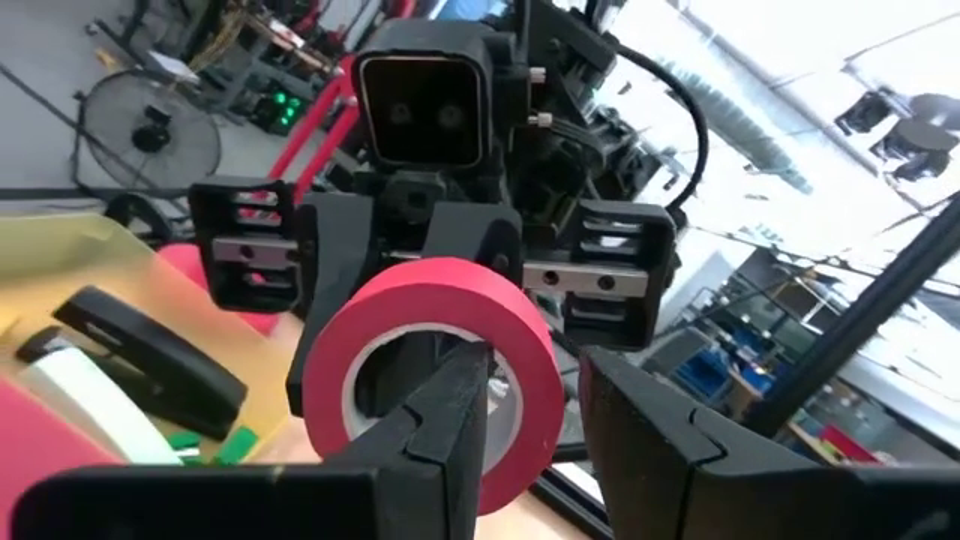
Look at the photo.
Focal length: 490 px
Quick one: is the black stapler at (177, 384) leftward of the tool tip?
yes
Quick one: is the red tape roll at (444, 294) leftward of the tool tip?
yes
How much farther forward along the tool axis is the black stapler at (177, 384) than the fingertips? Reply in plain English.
The forward distance from the fingertips along the approach axis to the black stapler at (177, 384) is 224 mm.
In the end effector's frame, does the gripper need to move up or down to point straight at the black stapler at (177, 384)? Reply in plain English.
To aim directly at the black stapler at (177, 384), the end effector must shift, in its own frame, down.
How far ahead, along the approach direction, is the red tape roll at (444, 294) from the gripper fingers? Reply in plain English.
In the gripper's forward direction, the gap from the tips to the red tape roll at (444, 294) measures 10 mm.
